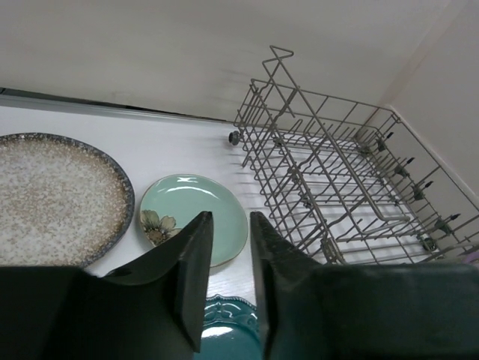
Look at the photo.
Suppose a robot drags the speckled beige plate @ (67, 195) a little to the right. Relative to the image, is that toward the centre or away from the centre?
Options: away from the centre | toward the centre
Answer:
toward the centre
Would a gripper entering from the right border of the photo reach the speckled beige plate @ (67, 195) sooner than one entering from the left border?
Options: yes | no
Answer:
no
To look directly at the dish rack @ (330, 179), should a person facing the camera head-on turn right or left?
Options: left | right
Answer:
left
